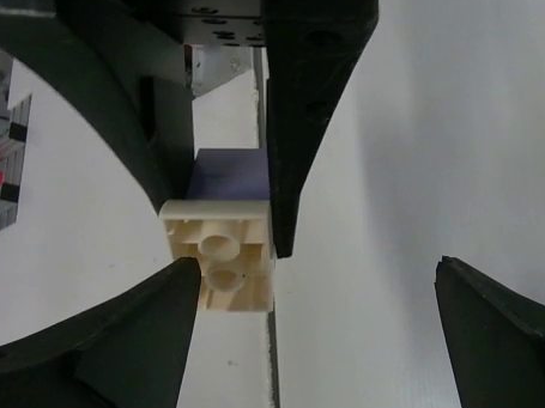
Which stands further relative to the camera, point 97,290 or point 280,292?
point 97,290

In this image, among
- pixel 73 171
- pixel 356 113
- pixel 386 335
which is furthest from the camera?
pixel 73 171

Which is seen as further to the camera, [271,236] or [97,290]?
[97,290]

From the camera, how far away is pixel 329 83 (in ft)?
0.377

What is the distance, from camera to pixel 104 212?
0.618 metres

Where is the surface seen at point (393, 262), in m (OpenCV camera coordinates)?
(0.090, 0.044, 0.344)

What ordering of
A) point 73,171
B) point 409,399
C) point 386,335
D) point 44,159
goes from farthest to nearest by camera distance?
point 44,159 > point 73,171 > point 386,335 > point 409,399

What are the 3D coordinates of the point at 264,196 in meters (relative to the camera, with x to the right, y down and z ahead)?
(-0.003, -0.003, 0.168)

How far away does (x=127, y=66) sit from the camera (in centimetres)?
12.4

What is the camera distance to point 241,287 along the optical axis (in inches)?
6.63

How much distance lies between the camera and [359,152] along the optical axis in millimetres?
386

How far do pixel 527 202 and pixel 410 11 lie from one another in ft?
0.631

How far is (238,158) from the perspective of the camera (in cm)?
19.1

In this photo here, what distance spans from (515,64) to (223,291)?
270 millimetres

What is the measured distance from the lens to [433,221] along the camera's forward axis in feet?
1.084

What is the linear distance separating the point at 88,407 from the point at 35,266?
0.702m

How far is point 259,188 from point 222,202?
0.090 ft

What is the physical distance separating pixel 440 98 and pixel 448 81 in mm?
14

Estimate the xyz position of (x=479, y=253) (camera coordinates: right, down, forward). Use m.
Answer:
(0.139, 0.033, 0.304)

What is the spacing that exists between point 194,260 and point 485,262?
22.4 centimetres

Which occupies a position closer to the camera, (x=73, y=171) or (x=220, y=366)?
(x=220, y=366)

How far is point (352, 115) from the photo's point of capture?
399mm

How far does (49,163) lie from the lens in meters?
0.757
